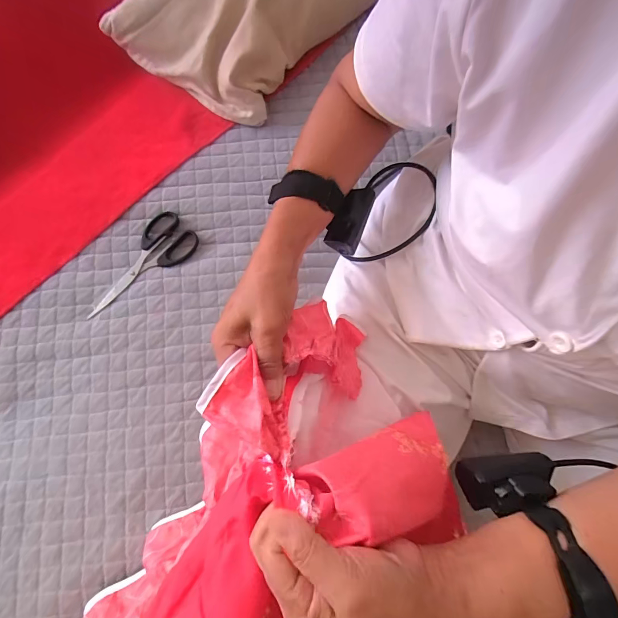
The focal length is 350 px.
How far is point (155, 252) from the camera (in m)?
0.451
